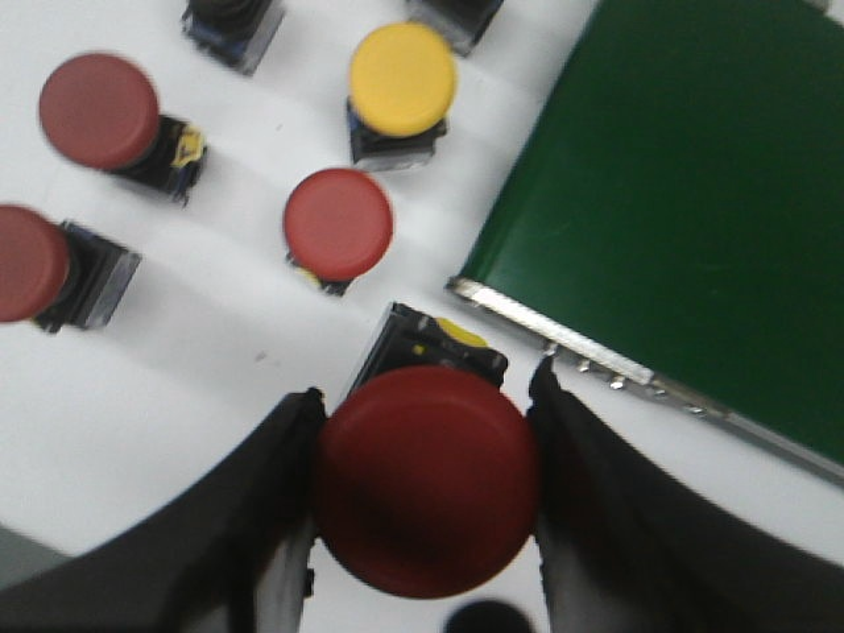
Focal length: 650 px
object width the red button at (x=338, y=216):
4 centimeters.
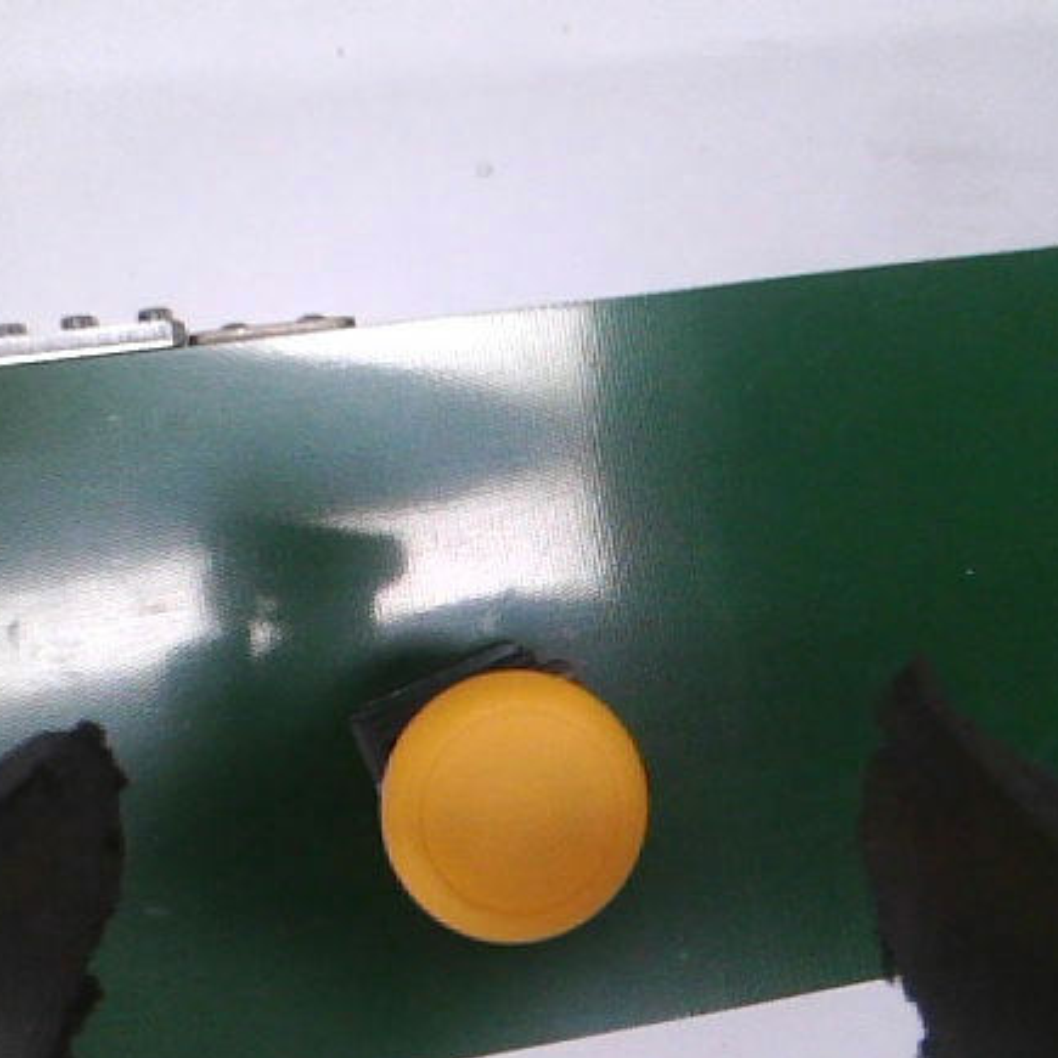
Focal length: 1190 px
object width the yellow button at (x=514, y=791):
4 centimeters.
